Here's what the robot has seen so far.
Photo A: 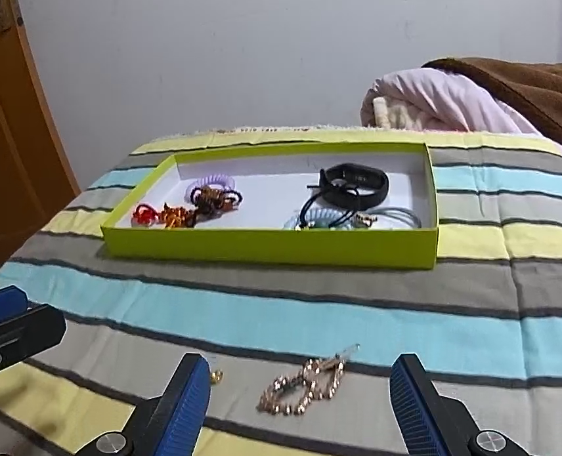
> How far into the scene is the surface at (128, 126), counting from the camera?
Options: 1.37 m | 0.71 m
1.37 m
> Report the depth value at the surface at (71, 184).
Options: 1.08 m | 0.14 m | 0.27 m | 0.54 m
1.08 m
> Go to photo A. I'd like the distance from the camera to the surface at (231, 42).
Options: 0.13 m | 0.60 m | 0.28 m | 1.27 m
1.27 m
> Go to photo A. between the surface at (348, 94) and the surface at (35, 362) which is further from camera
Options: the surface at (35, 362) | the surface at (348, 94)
the surface at (348, 94)
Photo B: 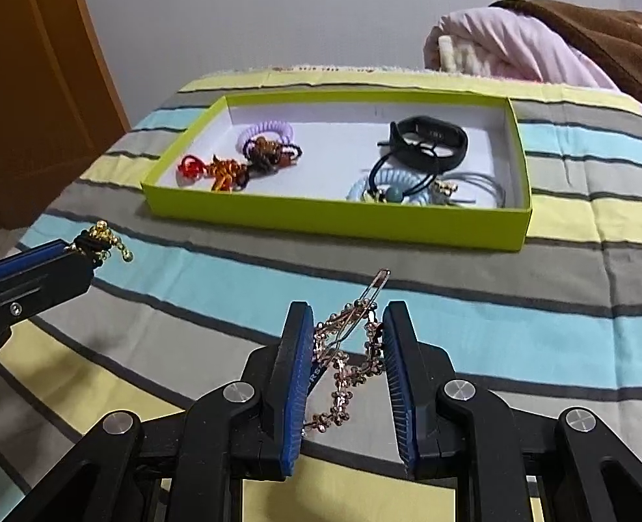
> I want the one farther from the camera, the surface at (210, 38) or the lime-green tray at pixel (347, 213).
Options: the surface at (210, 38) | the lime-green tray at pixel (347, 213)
the surface at (210, 38)
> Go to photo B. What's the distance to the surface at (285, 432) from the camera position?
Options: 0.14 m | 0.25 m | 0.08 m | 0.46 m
0.08 m
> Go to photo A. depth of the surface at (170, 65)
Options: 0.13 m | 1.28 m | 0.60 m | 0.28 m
1.28 m
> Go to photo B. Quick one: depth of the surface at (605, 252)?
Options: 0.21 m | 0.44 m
0.21 m
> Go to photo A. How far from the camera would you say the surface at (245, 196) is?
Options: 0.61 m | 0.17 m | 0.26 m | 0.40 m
0.40 m
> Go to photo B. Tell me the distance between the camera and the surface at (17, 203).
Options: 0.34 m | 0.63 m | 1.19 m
1.19 m
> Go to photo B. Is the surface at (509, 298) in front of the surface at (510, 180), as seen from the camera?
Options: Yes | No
Yes
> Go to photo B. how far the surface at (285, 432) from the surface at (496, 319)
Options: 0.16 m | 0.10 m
0.16 m
